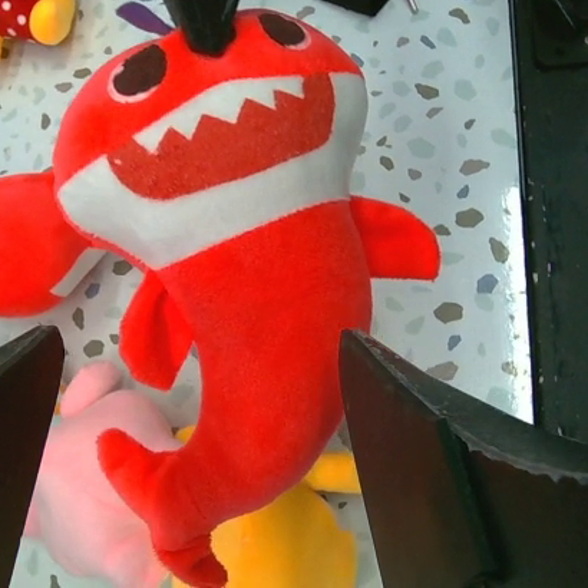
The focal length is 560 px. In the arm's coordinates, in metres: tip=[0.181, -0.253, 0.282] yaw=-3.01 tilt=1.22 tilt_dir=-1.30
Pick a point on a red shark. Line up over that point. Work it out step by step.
Red shark: pixel (202, 168)
Going straight down, the gripper lands at: (240, 360)
Offset right in the image ≈ -0.008 m
Offset up in the image ≈ 0.062 m
Image right, in the arm's axes = (cos(yaw), sin(yaw)) = (cos(-3.01), sin(-3.01)) = (-0.991, -0.131)
Image up, in the arm's axes = (-sin(yaw), cos(yaw)) = (0.131, -0.991)
Move = offset right * image right + offset up * image up = -0.008 * (-0.991, -0.131) + 0.062 * (0.131, -0.991) = (0.016, -0.060) m
Target = tip + move = (0.181, -0.253) + (0.016, -0.060) = (0.197, -0.313) m
Length of the move = sqrt(0.016^2 + (-0.060)^2) = 0.062 m
Lined up to begin with (within 0.02 m)? 0.062 >= 0.02, so no
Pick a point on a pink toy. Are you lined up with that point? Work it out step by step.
Pink toy: pixel (88, 529)
Going straight down, the gripper lands at: (240, 360)
Offset right in the image ≈ -0.143 m
Offset up in the image ≈ -0.071 m
Image right, in the arm's axes = (cos(yaw), sin(yaw)) = (cos(-3.01), sin(-3.01)) = (-0.991, -0.131)
Image up, in the arm's axes = (-sin(yaw), cos(yaw)) = (0.131, -0.991)
Move = offset right * image right + offset up * image up = -0.143 * (-0.991, -0.131) + (-0.071) * (0.131, -0.991) = (0.132, 0.089) m
Target = tip + move = (0.181, -0.253) + (0.132, 0.089) = (0.313, -0.164) m
Length of the move = sqrt(0.132^2 + 0.089^2) = 0.159 m
Lined up (within 0.02 m)? 0.159 >= 0.02, so no
